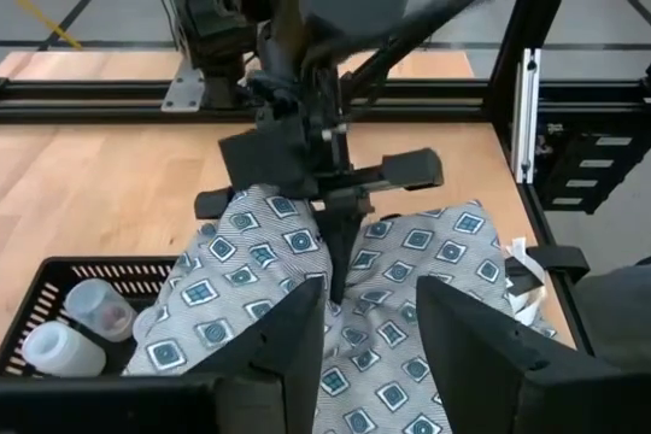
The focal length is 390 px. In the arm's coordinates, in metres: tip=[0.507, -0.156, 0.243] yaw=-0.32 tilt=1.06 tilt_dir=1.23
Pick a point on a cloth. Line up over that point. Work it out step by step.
Cloth: at (363, 261)
Going straight down, the gripper lands: below the image
Error right in the image: about 0.017 m
Error up in the image: about 0.118 m
Image right, in the arm's axes = (cos(yaw), sin(yaw)) = (cos(-0.32), sin(-0.32)) = (0.949, -0.315)
Image up, in the arm's axes = (-sin(yaw), cos(yaw)) = (0.315, 0.949)
Move = error right * image right + error up * image up = 0.017 * (0.949, -0.315) + 0.118 * (0.315, 0.949) = (0.053, 0.107) m
Goal = tip + move = (0.507, -0.156) + (0.053, 0.107) = (0.560, -0.049) m
Length of the move = sqrt(0.053^2 + 0.107^2) = 0.119 m
Lined up already (within 0.02 m)? 0.119 >= 0.02, so no
